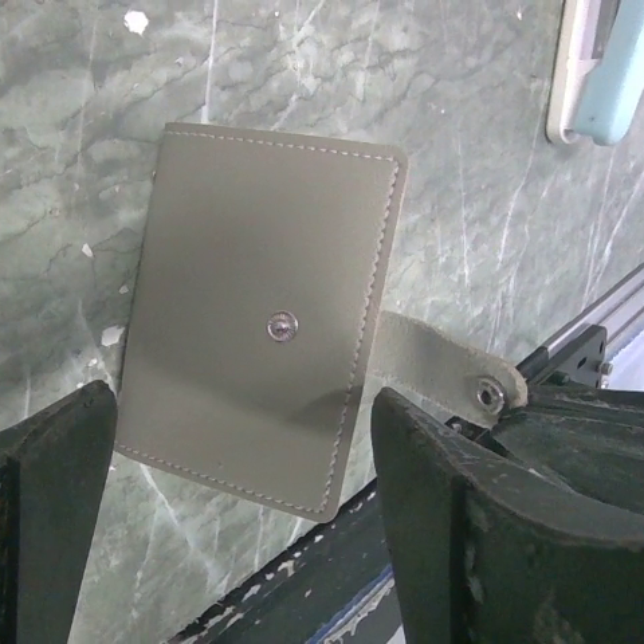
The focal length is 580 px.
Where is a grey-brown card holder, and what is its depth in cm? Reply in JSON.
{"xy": [277, 204], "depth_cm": 16.3}
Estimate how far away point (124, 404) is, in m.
0.183
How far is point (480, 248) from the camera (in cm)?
32.2
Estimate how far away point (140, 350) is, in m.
0.182
